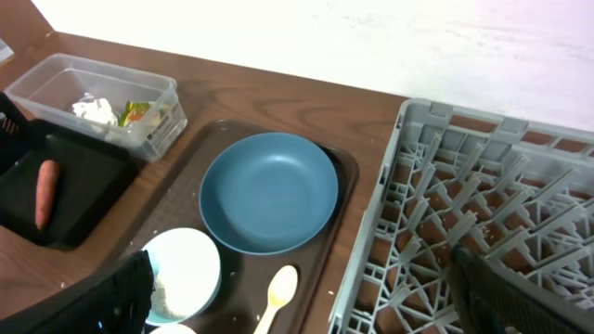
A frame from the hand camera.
Is the camera more than 100 centimetres away from the surface at <314, 135>?
Answer: no
Determine the distance from the surface at <60, 182> to the surface at <65, 273>.
Answer: 18.1 centimetres
Does the surface at <60, 182> lie beyond 20 centimetres of the camera?
Answer: yes
Estimate the camera's range to the surface at <65, 273>.
Answer: 44.1 centimetres
